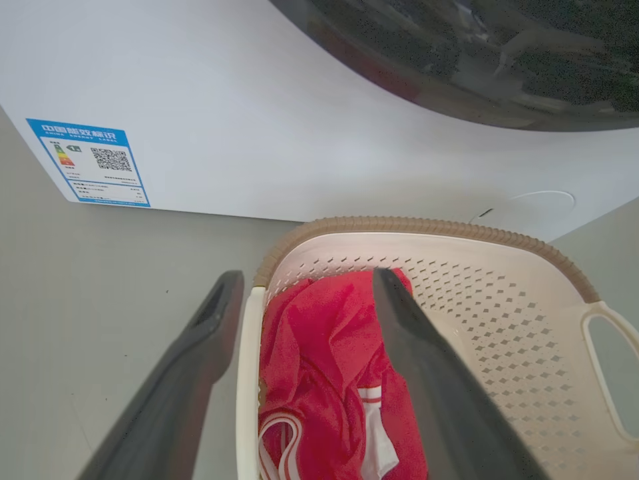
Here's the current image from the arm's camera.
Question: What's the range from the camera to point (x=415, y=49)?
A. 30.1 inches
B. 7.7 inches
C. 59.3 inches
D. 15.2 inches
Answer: B

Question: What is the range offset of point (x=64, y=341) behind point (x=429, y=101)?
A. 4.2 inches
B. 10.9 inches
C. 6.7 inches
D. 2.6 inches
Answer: D

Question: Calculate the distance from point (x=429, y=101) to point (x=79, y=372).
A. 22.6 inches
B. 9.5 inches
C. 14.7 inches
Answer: C

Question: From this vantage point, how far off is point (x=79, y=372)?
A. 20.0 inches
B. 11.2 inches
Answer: B

